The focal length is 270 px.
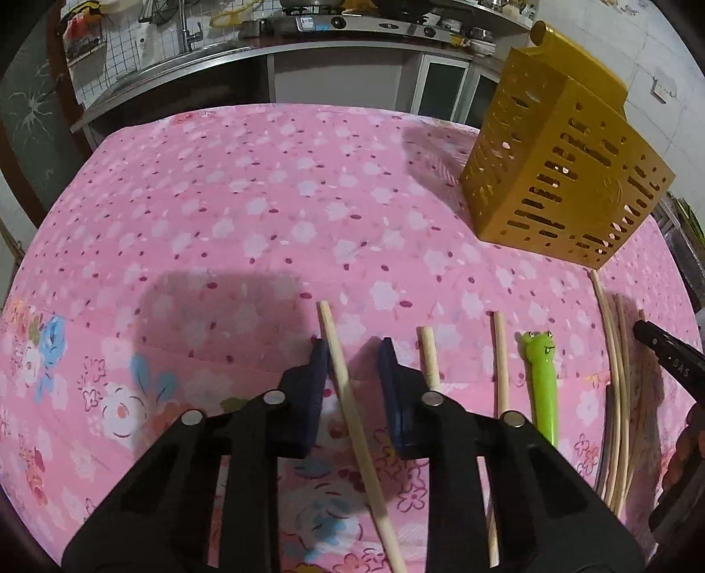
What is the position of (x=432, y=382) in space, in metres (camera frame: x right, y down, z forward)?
(0.038, 0.048, 0.119)

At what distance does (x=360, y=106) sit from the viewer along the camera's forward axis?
93.2cm

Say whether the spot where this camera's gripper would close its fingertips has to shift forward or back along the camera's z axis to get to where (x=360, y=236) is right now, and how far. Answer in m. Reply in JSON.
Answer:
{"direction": "forward", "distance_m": 0.033}

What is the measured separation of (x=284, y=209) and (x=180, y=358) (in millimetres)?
111

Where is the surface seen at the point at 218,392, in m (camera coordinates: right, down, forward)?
(-0.062, 0.052, 0.108)

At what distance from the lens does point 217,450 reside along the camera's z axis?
0.063 meters

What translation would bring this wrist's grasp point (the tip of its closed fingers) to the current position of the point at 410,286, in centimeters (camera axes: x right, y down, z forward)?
(3.2, -3.2, 1.8)

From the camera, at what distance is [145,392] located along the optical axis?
9.9 centimetres

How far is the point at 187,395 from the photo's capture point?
10.4 centimetres

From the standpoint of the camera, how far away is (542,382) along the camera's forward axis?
0.381 feet

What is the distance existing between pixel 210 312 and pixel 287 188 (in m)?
0.102

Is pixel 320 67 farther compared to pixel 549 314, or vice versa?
pixel 320 67

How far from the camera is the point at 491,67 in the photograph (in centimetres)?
79.3

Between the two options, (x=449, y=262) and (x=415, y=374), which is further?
(x=449, y=262)

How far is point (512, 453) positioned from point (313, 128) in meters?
0.278

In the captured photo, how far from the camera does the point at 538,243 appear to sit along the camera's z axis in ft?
0.562

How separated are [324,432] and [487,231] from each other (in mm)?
159

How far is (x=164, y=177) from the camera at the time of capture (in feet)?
0.606

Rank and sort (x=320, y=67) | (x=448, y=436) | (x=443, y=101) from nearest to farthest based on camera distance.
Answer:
1. (x=448, y=436)
2. (x=320, y=67)
3. (x=443, y=101)

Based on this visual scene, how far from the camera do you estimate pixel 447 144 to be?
0.241m

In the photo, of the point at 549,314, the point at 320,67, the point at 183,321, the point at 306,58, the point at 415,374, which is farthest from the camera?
the point at 320,67

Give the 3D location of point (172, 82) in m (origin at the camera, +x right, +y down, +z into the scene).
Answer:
(-0.526, -0.582, 0.501)

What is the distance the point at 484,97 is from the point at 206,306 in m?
1.361

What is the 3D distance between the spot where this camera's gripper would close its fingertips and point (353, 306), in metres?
0.023

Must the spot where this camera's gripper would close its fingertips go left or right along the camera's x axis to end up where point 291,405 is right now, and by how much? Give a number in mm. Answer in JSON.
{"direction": "left", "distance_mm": 19}

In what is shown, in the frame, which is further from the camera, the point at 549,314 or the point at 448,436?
the point at 549,314

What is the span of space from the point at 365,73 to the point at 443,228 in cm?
97.4
